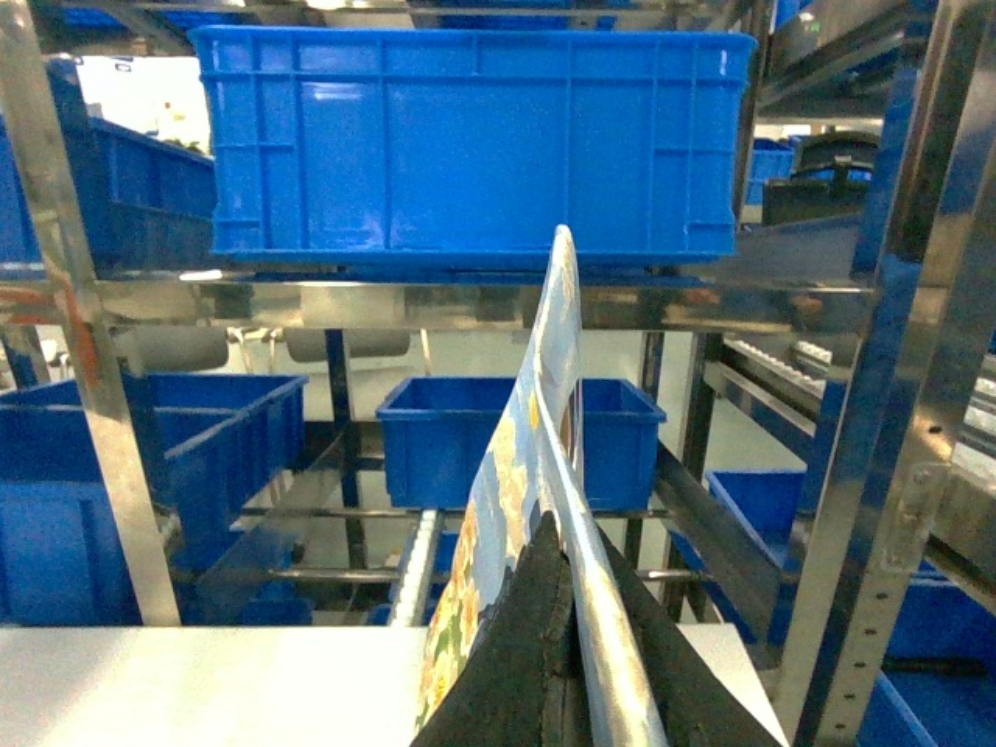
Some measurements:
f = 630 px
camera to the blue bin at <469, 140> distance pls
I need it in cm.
46.1
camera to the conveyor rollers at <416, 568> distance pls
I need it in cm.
84.3
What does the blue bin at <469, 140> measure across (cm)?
17.0
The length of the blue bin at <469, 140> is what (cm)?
38.7
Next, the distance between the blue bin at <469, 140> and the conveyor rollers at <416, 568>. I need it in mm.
584
